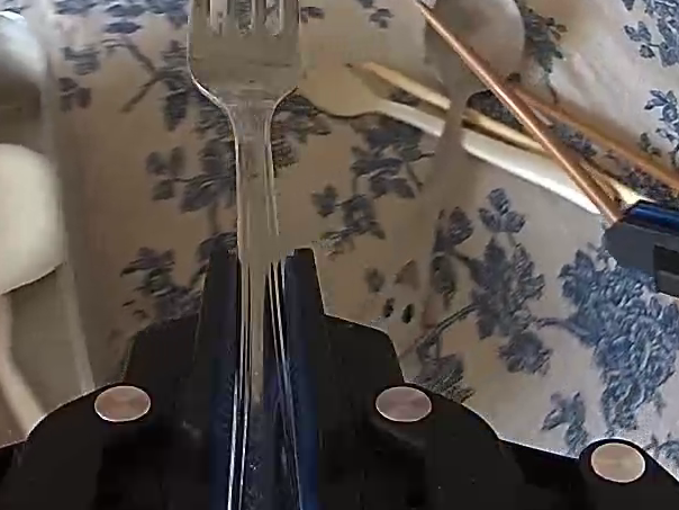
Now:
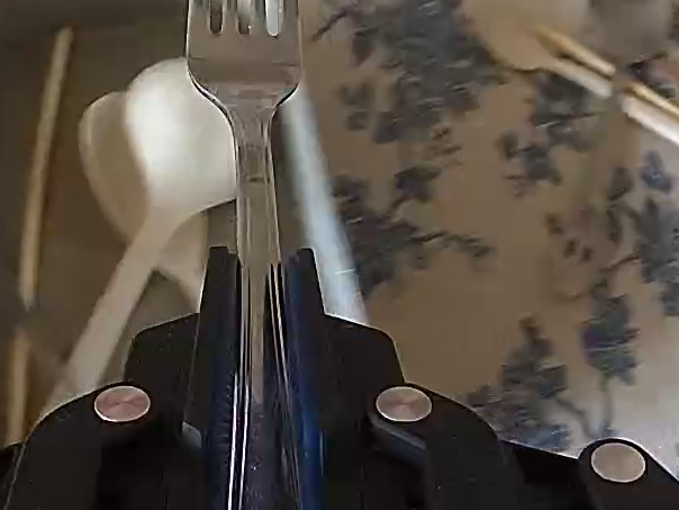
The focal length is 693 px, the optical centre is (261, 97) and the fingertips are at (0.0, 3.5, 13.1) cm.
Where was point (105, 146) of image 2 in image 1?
out of view
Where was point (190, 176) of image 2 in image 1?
out of view
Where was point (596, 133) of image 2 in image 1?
[428, 177]
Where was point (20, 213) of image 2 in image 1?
out of view
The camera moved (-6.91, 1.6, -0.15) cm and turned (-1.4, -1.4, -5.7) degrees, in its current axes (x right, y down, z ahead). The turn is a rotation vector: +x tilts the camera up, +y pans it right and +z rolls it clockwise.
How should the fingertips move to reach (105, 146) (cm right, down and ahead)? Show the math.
In image 1: out of view, so can't triangulate
Estimated depth ≈ 22.2 cm
Right of the camera = (x − centre x) × depth ÷ focal length = (105 − 261) × 22.2 ÷ 693 = -5.0 cm
Down from the camera = (y − centre y) × depth ÷ focal length = (146 − 97) × 22.2 ÷ 693 = 1.6 cm
From the fingertips = (right, down, depth) − fingertips = (-5.0, 1.6, 22.2) − (0.0, 3.5, 13.1) = (-5.0, -1.9, 9.1) cm
Would closing now pinch that exact spot? no
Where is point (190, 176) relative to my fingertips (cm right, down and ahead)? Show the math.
In image 1: out of view, so can't triangulate
Estimated depth ≈ 21.3 cm
Right of the camera = (x − centre x) × depth ÷ focal length = (190 − 261) × 21.3 ÷ 693 = -2.2 cm
Down from the camera = (y − centre y) × depth ÷ focal length = (176 − 97) × 21.3 ÷ 693 = 2.4 cm
From the fingertips = (right, down, depth) − fingertips = (-2.2, 2.4, 21.3) − (0.0, 3.5, 13.1) = (-2.2, -1.1, 8.2) cm
Would closing now pinch that exact spot? no
